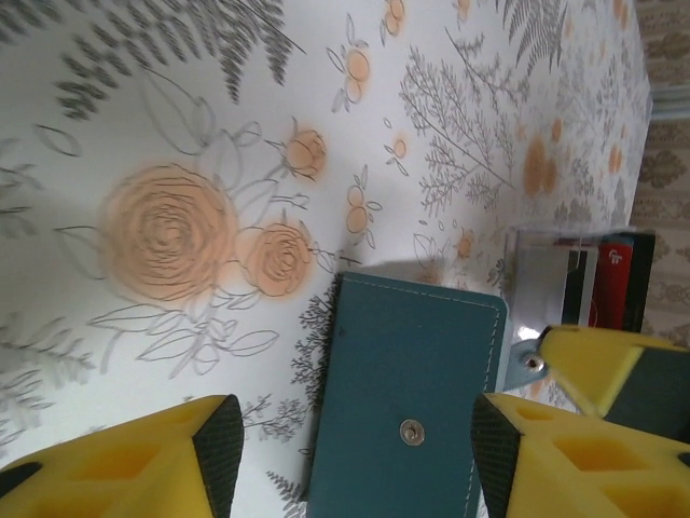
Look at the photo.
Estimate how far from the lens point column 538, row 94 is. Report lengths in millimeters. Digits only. 313
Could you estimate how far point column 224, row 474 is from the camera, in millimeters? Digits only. 83
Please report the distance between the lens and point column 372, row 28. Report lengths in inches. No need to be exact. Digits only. 7
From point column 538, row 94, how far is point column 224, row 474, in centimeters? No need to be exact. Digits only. 33
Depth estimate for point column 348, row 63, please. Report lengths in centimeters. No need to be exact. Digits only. 16
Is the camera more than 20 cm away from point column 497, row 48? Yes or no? Yes
